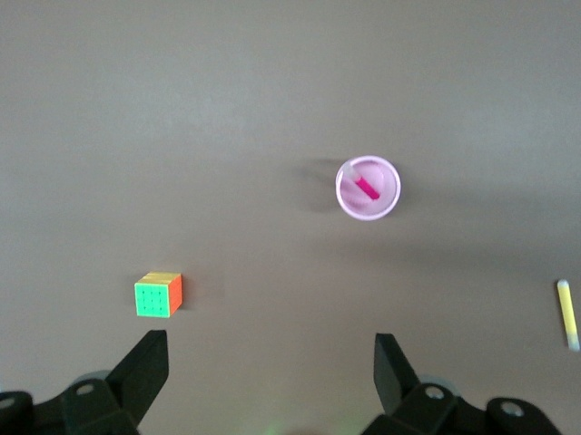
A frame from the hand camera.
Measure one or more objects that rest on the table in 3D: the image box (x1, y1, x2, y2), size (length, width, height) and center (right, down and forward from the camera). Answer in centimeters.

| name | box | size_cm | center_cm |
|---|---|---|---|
| colorful puzzle cube | [134, 272, 182, 318] | [6.8, 6.7, 5.6] | [-22.9, 13.3, 62.5] |

